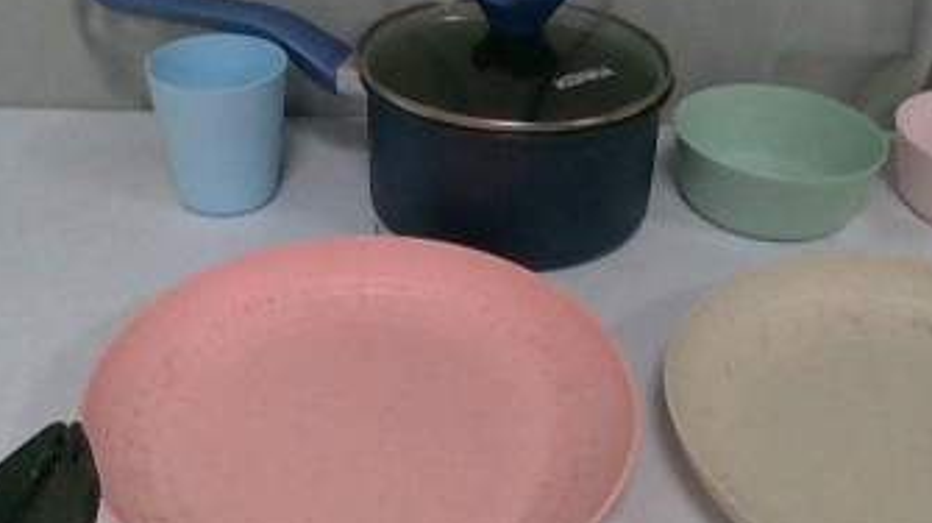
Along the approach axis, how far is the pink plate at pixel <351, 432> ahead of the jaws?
10.9 inches.
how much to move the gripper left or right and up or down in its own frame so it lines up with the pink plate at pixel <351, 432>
1.5 inches to the left / 9.8 inches down.
